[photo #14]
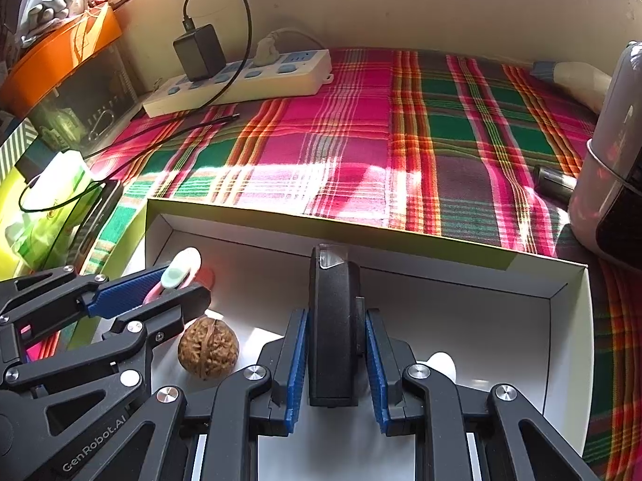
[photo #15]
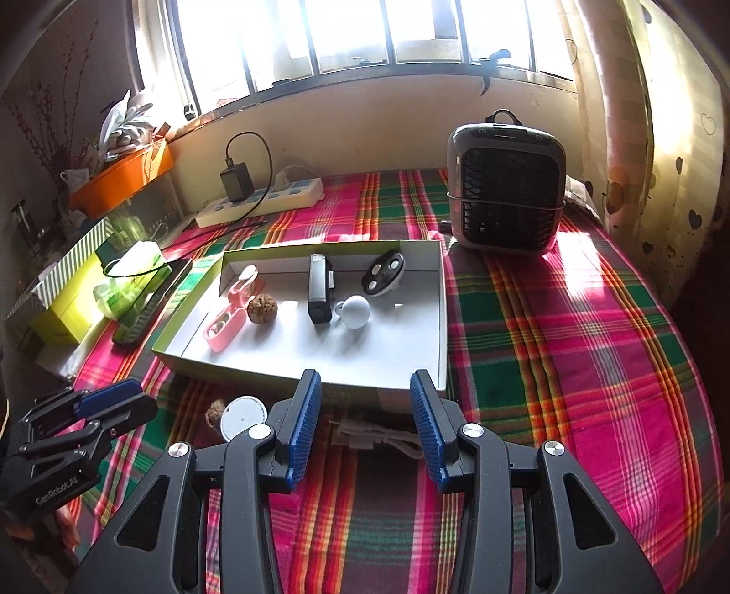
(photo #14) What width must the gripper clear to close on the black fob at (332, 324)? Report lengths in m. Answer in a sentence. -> I'd say 0.022 m.
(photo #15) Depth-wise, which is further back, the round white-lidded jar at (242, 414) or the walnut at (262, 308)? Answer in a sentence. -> The more distant is the walnut.
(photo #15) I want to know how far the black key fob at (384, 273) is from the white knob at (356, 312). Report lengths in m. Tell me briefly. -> 0.047 m
